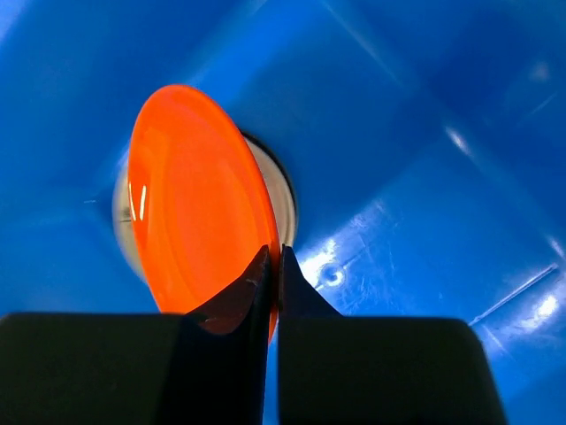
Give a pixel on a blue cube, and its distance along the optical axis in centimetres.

I can't spot any blue cube.

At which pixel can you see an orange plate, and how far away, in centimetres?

column 190, row 195, 20.5 centimeters

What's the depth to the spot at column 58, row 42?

20.5 centimeters

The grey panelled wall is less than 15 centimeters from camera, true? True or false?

This photo doesn't show any grey panelled wall.

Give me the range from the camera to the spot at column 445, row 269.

27.7 centimeters

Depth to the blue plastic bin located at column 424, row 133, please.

26.9 centimeters

